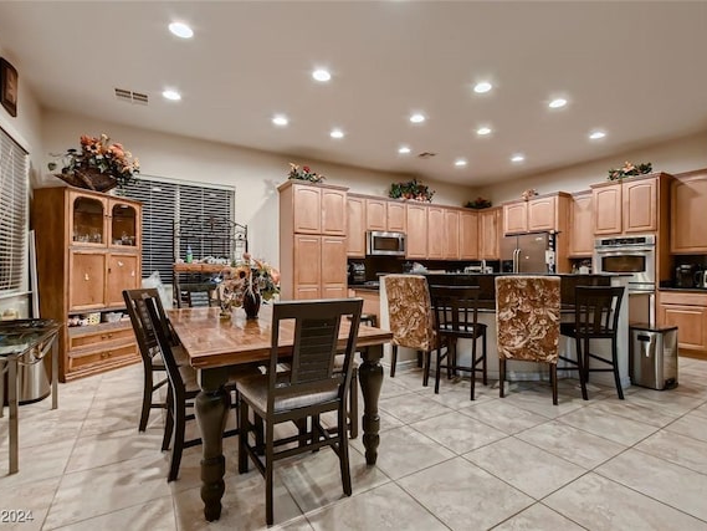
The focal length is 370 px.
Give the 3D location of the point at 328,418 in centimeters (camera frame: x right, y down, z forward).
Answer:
(-19, 116, 278)

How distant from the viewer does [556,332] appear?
9.70 ft

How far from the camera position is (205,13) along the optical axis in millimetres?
2611

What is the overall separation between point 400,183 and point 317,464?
575cm

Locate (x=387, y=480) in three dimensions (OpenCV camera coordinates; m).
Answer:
(0.18, 1.13, 1.93)

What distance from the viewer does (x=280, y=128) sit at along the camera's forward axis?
4.73 m

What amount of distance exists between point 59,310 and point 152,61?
8.31 ft

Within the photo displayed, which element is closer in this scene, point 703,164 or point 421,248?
point 703,164

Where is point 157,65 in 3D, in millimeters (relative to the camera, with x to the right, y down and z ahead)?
(-1736, -1773, 3275)

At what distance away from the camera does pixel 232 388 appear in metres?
2.02

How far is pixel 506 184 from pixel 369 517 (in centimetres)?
723

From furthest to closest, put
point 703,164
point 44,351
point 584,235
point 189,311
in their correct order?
point 584,235, point 703,164, point 189,311, point 44,351

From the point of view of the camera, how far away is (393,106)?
4.09 m

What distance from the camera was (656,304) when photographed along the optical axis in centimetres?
482

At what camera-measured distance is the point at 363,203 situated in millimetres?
6247

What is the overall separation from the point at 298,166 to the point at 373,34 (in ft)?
10.6

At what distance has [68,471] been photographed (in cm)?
207

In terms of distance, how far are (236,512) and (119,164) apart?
3865 mm

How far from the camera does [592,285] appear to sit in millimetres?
3322

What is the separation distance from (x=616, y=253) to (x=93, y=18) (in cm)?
646

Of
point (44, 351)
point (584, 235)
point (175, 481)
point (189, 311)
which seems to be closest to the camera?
point (175, 481)

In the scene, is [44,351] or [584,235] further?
[584,235]

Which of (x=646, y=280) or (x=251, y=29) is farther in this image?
(x=646, y=280)
